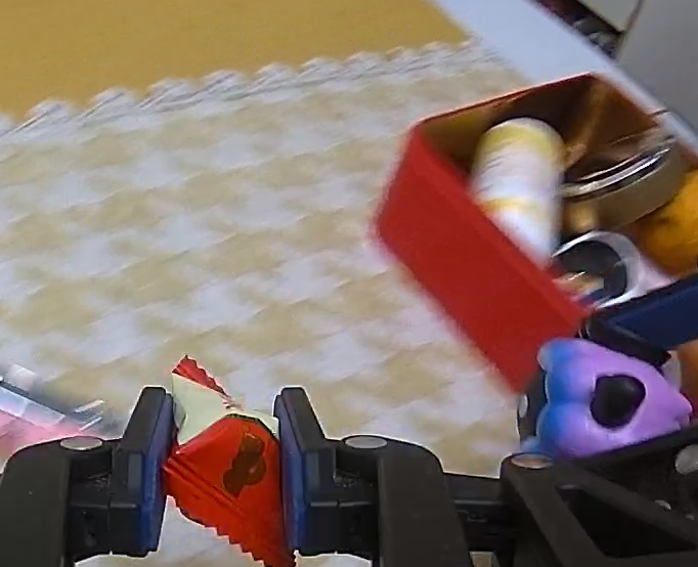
(1) How far would I have to move to get from the surface at <439, 504> to the surface at <373, 207> in a straight line? [cm] Tell me briefly.
Solution: roughly 30.8 centimeters
(2) Give me the depth of the surface at <373, 207>. [cm] Tell me briefly.
Solution: I'd estimate 39.0 centimeters.
(3) Which object has the greater depth, the surface at <439, 504> or the surface at <70, 331>? Tell me briefly.
Solution: The surface at <70, 331> is further.
(4) is the surface at <346, 323> further away than 10 centimeters from cam
Return a boolean.
Solution: true
(5) The surface at <233, 258> — depth? [cm] Tell me briefly.
Solution: Around 34.0 centimeters.
